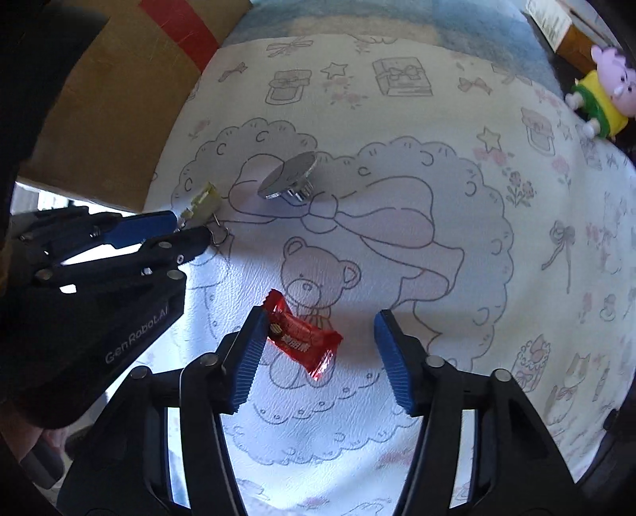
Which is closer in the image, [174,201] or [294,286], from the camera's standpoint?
[294,286]

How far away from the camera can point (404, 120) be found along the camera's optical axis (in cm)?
12.7

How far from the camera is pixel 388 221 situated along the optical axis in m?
0.125

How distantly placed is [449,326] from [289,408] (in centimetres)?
10.5

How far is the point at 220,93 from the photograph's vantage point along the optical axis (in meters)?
0.159

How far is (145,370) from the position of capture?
64 mm

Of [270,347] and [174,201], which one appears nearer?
[270,347]

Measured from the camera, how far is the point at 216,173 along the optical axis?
0.493 feet

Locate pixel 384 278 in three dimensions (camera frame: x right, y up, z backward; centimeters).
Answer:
(3.3, -1.4, -12.3)

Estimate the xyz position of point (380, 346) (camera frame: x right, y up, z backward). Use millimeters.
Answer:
(28, -44, -105)

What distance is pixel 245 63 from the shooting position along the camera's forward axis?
0.520 feet

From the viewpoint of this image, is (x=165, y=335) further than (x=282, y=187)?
Yes

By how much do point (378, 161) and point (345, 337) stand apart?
99 millimetres

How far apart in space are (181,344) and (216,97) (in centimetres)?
19.4

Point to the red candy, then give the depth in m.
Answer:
(299, 337), 0.114 m

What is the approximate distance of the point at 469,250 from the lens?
114 millimetres

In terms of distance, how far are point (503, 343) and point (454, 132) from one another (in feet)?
0.422

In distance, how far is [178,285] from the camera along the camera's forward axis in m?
0.086
